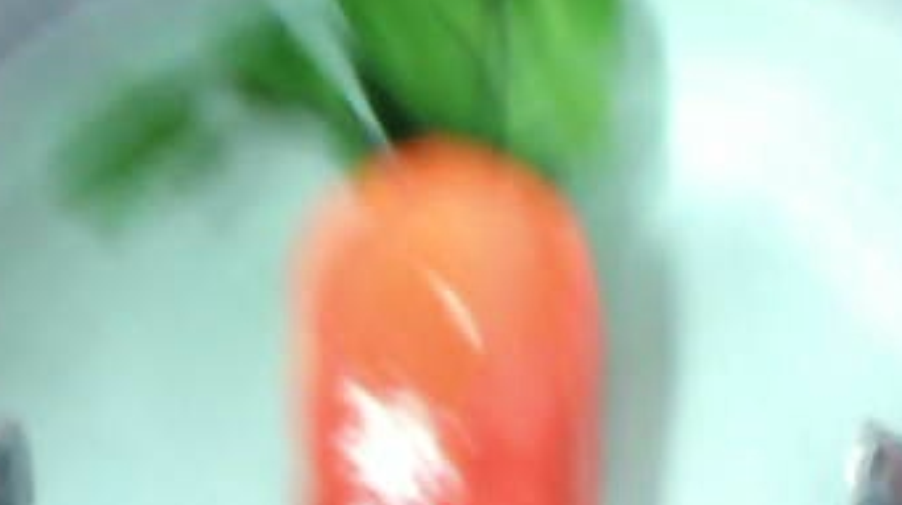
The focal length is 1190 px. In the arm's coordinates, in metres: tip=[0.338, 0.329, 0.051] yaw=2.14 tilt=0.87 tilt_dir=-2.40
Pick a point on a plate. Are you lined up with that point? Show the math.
Plate: at (895, 226)
Going straight down, the gripper lands at: (465, 480)
Gap right in the image ≈ 0.059 m
Gap up in the image ≈ 0.040 m
Image right, in the arm's axes = (cos(yaw), sin(yaw)) = (cos(2.14), sin(2.14)) = (-0.539, 0.842)
Image up, in the arm's axes = (-sin(yaw), cos(yaw)) = (-0.842, -0.539)
Move = gap right · image right + gap up · image up = 0.059 · (-0.539, 0.842) + 0.040 · (-0.842, -0.539) = (-0.065, 0.028) m
Goal = tip + move = (0.338, 0.329) + (-0.065, 0.028) = (0.273, 0.357) m
Distance to move = √((-0.065)² + 0.028²) = 0.071 m
Lined up (within 0.02 m)? 0.071 ≥ 0.02, so no
